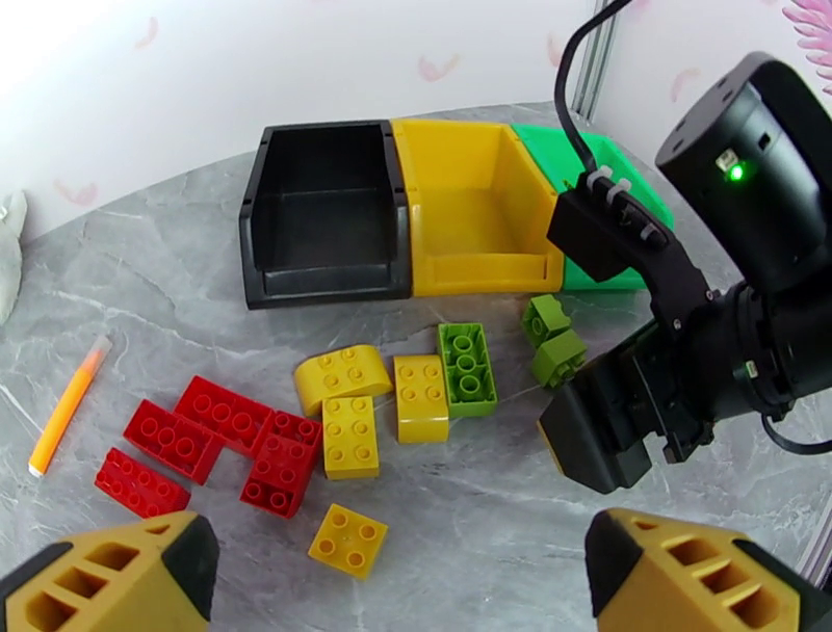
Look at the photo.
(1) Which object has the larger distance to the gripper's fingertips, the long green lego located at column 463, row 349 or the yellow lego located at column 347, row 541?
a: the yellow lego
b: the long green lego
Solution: b
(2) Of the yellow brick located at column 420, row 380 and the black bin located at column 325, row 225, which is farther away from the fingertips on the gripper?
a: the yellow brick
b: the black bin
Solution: b
